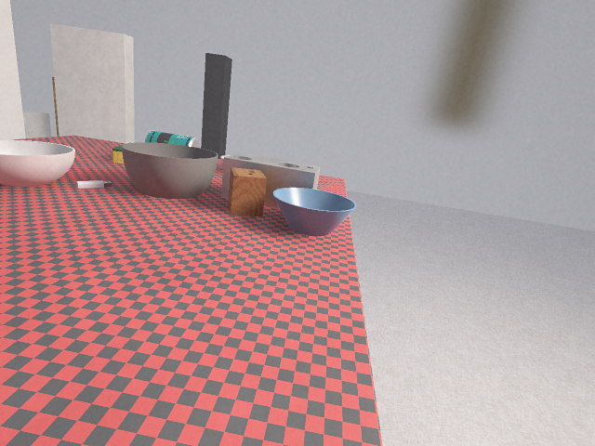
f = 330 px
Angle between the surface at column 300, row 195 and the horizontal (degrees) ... 59
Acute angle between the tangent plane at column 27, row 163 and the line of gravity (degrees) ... 12
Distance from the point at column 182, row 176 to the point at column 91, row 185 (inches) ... 6.0
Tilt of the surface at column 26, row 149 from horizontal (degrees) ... 76
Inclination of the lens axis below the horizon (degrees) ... 18
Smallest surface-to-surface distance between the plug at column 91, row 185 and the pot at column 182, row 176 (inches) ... 1.1
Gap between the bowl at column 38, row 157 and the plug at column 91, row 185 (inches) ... 0.9
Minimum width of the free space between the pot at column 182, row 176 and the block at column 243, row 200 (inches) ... 1.5
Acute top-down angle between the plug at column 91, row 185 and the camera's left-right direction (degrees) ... 43
